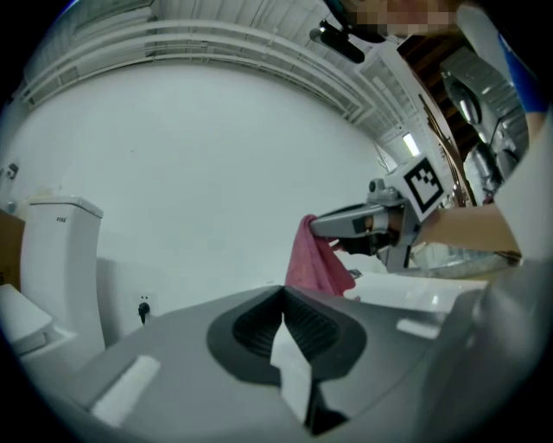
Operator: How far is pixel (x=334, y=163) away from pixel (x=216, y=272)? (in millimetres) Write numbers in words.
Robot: one thousand one hundred thirty-two millimetres
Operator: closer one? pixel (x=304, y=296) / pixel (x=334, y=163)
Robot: pixel (x=304, y=296)
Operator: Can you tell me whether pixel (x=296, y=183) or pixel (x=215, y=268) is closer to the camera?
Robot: pixel (x=215, y=268)
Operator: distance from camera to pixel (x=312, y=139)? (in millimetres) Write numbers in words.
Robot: nine hundred eighty-one millimetres
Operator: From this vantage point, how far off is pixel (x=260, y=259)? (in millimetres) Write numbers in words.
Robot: five hundred twelve millimetres
